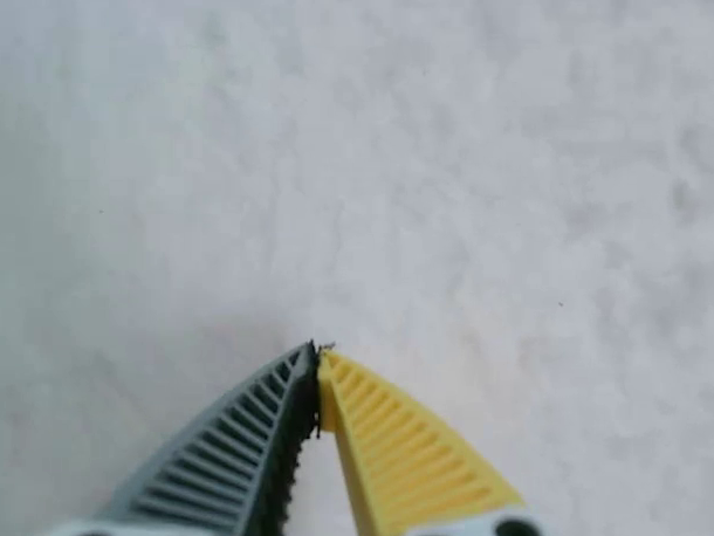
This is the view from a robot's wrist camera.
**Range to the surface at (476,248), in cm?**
The depth is 14.5cm.

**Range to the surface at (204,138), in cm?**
The depth is 15.3cm.

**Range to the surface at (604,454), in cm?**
The depth is 13.5cm.

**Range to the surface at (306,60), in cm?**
The depth is 15.6cm.

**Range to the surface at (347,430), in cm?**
The depth is 10.0cm.

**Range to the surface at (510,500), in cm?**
The depth is 8.3cm.

